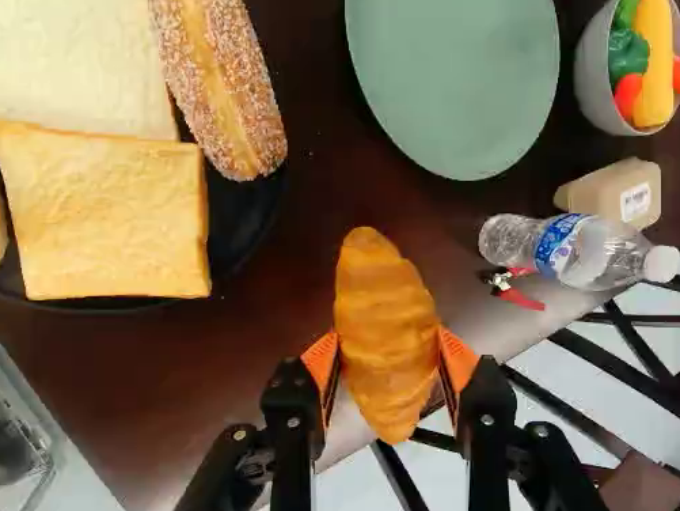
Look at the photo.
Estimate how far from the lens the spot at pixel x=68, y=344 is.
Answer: 27.0 cm
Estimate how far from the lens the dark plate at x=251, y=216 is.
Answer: 28.8 cm
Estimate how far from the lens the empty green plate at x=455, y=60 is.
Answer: 33.6 cm
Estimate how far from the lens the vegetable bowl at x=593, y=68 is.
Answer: 33.8 cm
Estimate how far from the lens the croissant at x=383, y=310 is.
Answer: 16.7 cm
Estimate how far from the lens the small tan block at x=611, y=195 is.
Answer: 34.5 cm
